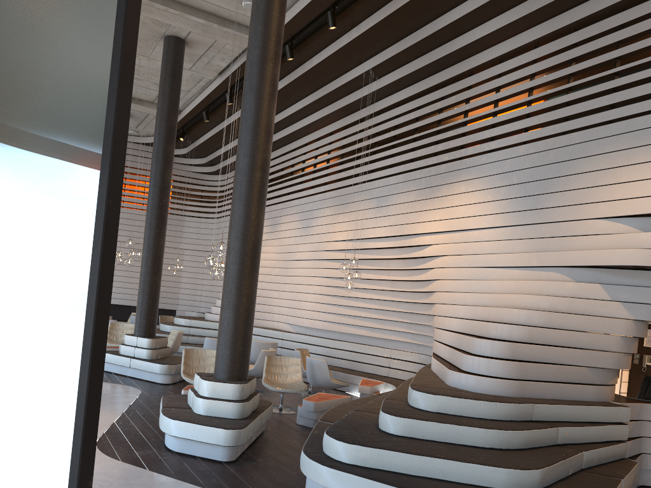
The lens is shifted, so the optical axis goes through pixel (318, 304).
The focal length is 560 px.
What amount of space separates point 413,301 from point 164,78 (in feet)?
19.1

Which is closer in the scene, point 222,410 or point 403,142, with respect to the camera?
point 222,410

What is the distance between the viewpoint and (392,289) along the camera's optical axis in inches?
394

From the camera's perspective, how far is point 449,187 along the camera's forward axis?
8.35 meters

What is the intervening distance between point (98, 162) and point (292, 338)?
10.8m

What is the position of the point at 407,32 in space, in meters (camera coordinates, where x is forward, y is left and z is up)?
(8.35, -1.31, 4.05)

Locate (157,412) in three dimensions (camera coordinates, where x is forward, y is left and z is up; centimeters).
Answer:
(731, 211, -140)

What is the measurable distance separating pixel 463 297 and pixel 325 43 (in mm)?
4957

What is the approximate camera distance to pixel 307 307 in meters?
12.0

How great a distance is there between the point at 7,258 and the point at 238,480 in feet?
13.0

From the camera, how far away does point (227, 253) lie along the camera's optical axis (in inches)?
238

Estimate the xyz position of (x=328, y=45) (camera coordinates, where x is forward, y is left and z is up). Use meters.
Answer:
(9.42, -0.16, 4.36)

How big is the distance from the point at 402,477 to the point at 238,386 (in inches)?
85.6

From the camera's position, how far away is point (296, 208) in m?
12.8

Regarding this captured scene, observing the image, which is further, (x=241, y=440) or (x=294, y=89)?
(x=294, y=89)

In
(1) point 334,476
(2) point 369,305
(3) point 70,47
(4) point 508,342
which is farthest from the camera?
(2) point 369,305

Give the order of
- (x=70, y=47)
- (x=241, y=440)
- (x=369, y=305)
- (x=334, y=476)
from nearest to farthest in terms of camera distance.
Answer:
(x=70, y=47) < (x=334, y=476) < (x=241, y=440) < (x=369, y=305)

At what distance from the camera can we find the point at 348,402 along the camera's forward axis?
7359mm

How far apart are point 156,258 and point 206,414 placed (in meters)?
4.83

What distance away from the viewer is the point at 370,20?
27.2ft

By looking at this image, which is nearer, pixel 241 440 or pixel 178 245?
pixel 241 440

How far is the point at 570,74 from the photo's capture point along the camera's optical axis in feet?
22.1

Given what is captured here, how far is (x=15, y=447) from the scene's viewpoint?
1.37 m
